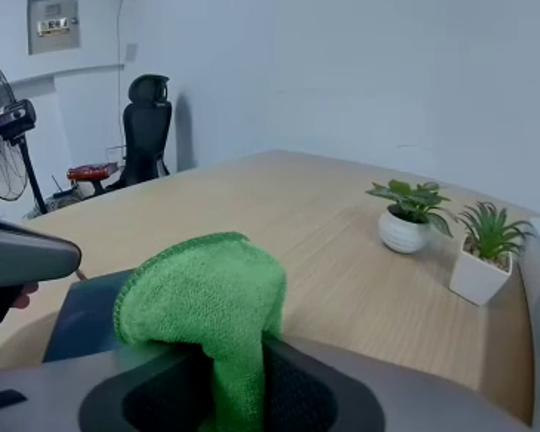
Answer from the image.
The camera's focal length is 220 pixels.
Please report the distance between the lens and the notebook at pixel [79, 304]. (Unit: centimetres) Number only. 14.3
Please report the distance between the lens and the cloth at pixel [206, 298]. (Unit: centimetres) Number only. 8.5
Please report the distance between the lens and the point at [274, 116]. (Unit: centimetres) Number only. 91.8
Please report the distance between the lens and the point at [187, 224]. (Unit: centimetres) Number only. 31.2
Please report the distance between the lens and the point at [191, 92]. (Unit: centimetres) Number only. 125.4
